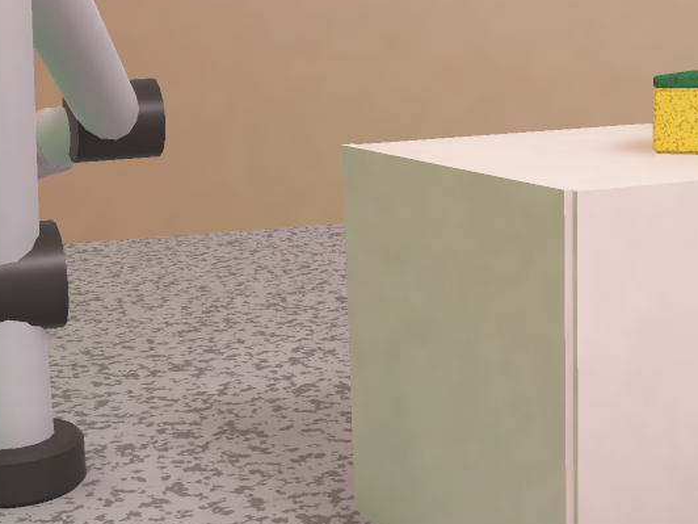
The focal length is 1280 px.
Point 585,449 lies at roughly 21.7 inches from the camera.
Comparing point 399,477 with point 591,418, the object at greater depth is point 399,477.
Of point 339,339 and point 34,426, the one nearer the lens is point 34,426.
